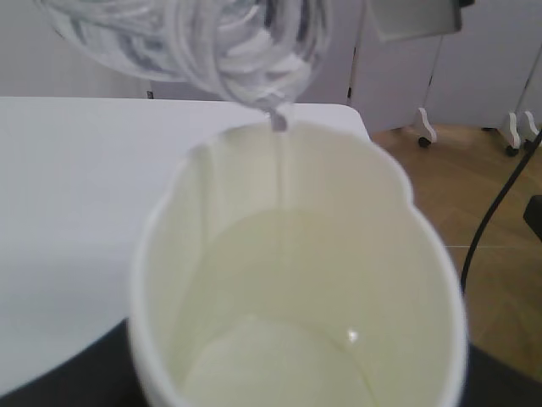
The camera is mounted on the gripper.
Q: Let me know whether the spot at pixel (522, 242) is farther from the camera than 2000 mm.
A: no
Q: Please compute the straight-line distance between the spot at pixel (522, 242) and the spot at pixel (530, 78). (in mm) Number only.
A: 882
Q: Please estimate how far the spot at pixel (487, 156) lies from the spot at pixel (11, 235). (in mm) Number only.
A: 1933
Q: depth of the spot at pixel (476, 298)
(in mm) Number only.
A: 1198
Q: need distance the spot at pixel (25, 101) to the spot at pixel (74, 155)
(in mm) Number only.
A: 163
